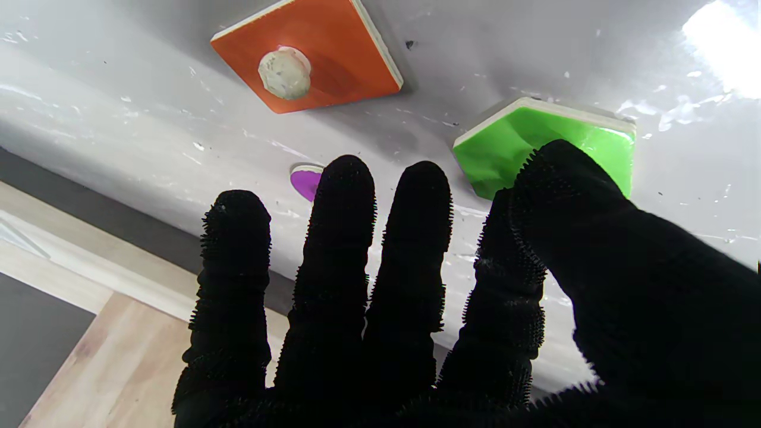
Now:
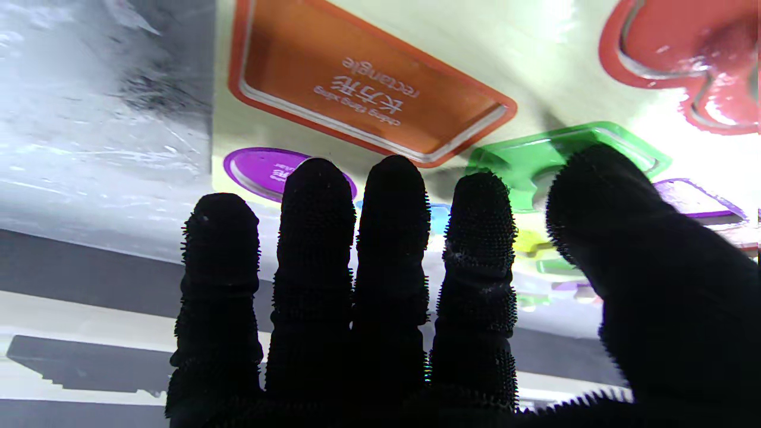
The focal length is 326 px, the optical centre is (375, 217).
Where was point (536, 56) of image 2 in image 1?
out of view
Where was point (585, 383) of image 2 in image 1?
out of view
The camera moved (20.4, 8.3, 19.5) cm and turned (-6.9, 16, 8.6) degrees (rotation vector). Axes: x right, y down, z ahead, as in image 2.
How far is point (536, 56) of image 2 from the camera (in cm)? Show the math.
Same point in image 1: out of view, so can't triangulate
Depth by eye ≈ 6.1 cm
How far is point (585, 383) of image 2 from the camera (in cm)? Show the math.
Same point in image 1: out of view, so can't triangulate
Depth by eye ≈ 80.3 cm
